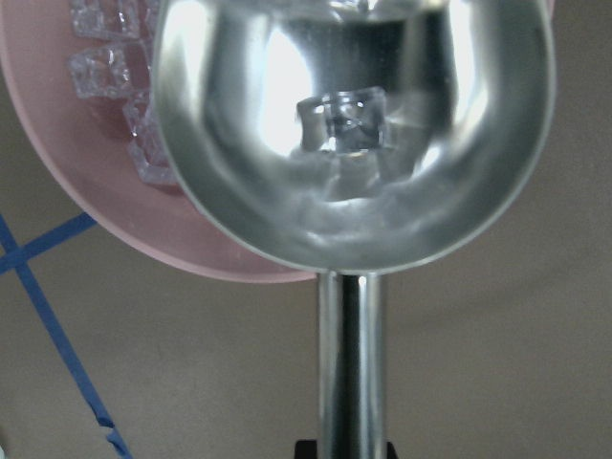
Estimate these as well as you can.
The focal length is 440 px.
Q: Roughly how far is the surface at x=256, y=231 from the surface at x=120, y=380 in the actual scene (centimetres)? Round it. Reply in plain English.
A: Just about 22 cm.
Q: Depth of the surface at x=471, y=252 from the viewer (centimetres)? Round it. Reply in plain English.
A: The depth is 25 cm.
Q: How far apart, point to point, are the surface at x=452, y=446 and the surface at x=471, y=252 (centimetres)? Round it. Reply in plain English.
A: They're about 12 cm apart.
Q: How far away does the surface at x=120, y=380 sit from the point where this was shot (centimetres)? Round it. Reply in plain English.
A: Looks like 28 cm.
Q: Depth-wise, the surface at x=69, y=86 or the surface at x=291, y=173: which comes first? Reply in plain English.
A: The surface at x=291, y=173 is closer.
